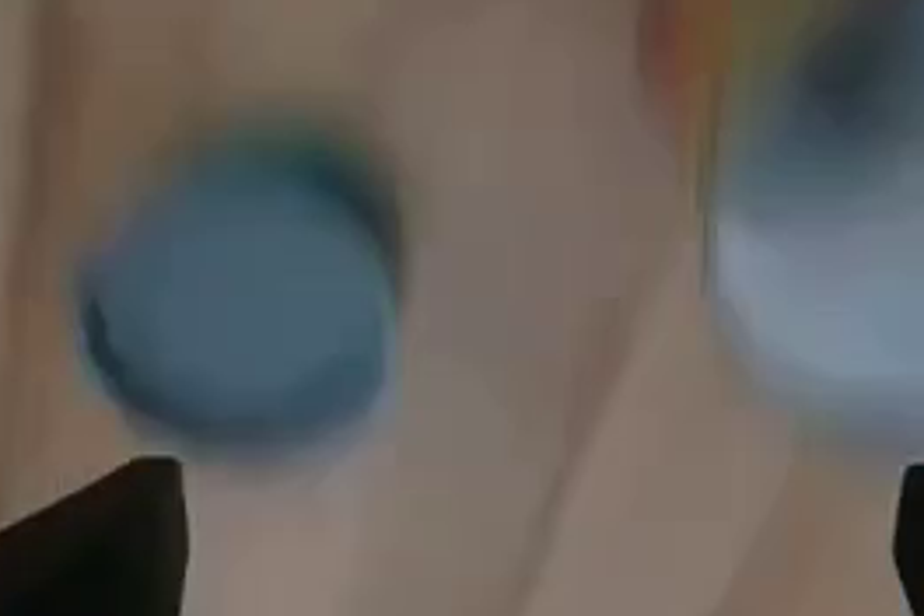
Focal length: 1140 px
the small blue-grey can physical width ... 61mm
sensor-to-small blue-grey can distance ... 217mm
